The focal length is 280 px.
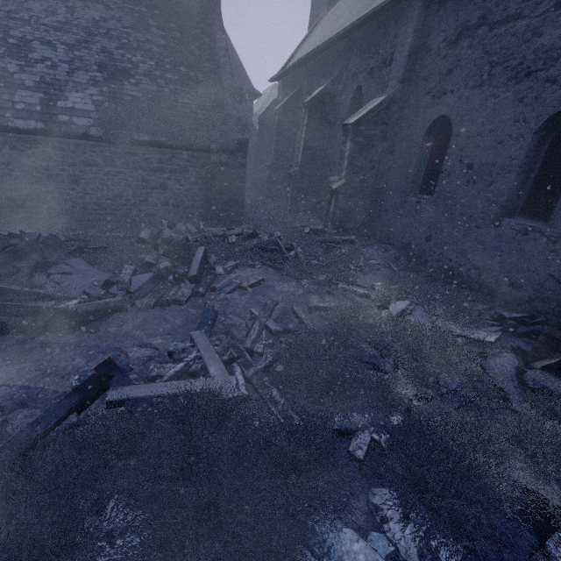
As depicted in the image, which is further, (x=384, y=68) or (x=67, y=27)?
(x=67, y=27)

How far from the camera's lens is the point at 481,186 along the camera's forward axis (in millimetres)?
6316

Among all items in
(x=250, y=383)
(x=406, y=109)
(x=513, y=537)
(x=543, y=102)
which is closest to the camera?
(x=513, y=537)

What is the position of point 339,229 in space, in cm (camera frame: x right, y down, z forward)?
(203, -176, 963)

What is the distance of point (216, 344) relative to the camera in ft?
14.2

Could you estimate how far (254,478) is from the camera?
2.45m

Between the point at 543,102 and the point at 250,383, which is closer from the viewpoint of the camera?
the point at 250,383

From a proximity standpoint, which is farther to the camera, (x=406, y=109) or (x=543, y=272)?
(x=406, y=109)

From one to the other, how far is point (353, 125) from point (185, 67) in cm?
701

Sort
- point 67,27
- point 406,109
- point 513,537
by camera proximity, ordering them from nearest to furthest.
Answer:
point 513,537 < point 406,109 < point 67,27

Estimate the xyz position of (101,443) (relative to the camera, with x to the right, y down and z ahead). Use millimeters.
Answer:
(-1764, 1608, 2760)

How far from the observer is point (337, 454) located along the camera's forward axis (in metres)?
3.06

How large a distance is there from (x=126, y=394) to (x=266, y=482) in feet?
5.87

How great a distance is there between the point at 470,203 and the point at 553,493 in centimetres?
579

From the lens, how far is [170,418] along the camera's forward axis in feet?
9.95

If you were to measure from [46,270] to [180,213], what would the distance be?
5.29m

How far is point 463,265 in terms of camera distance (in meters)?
6.81

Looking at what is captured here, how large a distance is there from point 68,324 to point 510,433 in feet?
21.0

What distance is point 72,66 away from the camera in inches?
360

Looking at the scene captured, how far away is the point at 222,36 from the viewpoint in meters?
11.5

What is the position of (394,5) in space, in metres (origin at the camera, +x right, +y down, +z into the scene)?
(3.29, -7.97, 8.13)

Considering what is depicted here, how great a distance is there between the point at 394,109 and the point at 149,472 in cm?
1009

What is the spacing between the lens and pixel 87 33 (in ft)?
32.2
